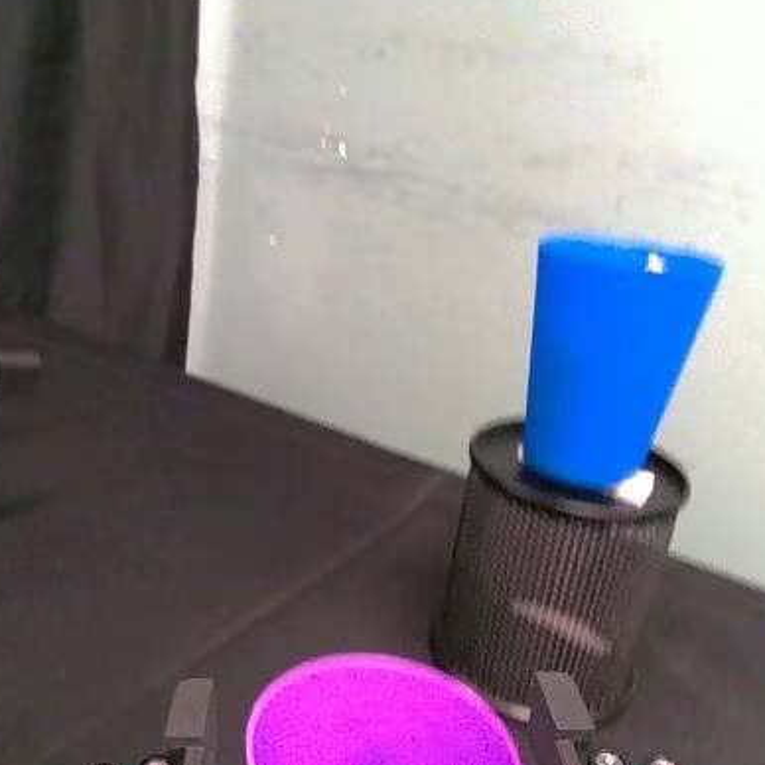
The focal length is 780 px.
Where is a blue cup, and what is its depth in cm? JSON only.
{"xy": [622, 304], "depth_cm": 24.8}
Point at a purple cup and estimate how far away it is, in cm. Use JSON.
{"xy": [381, 758], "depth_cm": 17.7}
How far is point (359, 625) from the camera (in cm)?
35.5
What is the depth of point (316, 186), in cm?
88.1
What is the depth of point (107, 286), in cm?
93.6
